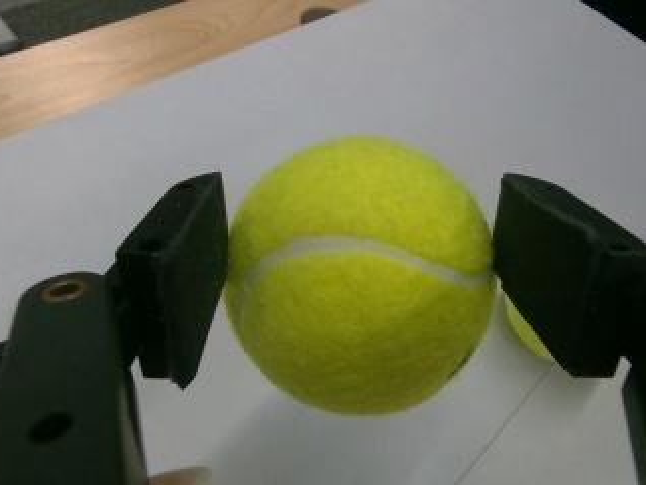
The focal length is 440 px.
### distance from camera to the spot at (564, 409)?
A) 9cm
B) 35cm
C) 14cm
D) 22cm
D) 22cm

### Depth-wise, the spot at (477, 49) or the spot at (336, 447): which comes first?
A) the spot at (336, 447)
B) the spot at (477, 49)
A) the spot at (336, 447)

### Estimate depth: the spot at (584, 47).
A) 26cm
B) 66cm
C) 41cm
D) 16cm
C) 41cm

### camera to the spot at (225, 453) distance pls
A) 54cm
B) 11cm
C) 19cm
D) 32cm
C) 19cm

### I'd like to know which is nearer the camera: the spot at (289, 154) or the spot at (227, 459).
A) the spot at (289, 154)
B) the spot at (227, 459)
B) the spot at (227, 459)

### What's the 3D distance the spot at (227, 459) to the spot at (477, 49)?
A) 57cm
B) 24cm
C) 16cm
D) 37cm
D) 37cm

